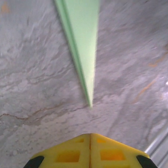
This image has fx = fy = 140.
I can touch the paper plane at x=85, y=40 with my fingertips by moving 0.3 cm left, 5.9 cm up and 3.3 cm forward.
